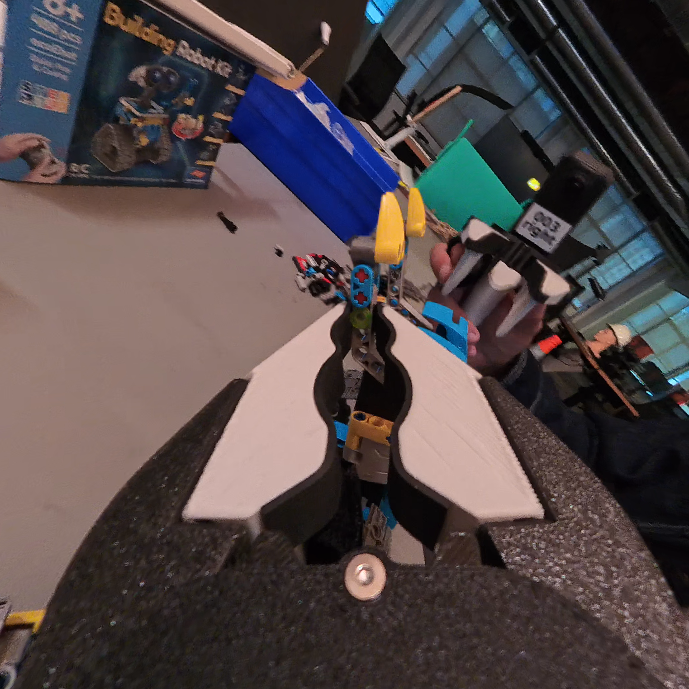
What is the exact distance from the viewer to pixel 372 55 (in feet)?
9.921

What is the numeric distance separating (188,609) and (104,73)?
1.006 ft

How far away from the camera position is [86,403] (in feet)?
0.649

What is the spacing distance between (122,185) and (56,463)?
0.233m

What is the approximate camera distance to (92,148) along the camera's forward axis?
26.9 centimetres

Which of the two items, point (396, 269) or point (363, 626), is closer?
point (363, 626)

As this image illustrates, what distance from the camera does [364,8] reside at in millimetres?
433

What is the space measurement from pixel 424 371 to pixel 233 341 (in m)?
0.223

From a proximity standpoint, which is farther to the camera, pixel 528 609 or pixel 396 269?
pixel 396 269

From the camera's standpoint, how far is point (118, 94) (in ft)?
0.841

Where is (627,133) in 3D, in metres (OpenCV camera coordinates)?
(3.612, -2.660, 4.304)

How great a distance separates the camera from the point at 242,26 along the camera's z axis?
0.307 meters

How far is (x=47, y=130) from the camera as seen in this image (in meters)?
0.239

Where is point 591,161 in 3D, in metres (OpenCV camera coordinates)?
(0.201, -0.146, 0.276)

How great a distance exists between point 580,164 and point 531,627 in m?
0.338

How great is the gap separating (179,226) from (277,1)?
0.710 feet

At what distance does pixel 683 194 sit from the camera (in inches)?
173.12

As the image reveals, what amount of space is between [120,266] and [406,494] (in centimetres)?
26.6

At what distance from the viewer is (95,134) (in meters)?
0.263

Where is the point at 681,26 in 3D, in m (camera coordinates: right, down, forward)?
(2.516, -2.352, 2.482)
